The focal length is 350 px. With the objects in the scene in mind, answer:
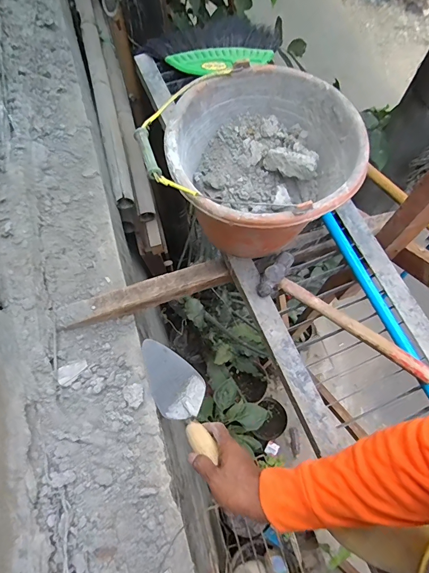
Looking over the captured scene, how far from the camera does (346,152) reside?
533 millimetres

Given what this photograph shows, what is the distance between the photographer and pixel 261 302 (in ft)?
1.970

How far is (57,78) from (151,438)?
0.888 m

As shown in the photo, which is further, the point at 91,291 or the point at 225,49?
the point at 225,49

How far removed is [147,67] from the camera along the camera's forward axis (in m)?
0.786

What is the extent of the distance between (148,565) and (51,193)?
0.720m

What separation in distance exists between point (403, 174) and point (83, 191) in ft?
4.253

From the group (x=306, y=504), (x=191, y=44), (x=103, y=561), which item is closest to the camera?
(x=306, y=504)

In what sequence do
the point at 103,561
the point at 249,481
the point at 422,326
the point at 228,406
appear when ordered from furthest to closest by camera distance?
the point at 228,406 → the point at 422,326 → the point at 103,561 → the point at 249,481

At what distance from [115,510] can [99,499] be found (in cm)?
3.1

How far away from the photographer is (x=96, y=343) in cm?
65.7

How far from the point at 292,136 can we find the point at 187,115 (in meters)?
0.185

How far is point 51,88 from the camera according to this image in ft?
2.935

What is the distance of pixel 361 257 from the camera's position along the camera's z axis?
0.644m

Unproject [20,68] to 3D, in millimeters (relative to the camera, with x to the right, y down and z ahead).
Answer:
(-461, -517, 854)

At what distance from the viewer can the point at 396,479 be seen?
365 millimetres

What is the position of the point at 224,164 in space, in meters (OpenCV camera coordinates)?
(0.016, -0.198, 0.583)

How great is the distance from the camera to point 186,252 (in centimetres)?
214.2

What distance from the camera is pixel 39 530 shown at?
1.555 ft

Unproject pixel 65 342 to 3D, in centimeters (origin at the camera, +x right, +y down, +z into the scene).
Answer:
(-27.0, 10.2, 64.0)

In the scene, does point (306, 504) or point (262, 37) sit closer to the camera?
point (306, 504)

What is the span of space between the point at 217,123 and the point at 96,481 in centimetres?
59.6

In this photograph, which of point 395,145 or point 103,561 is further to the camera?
point 395,145
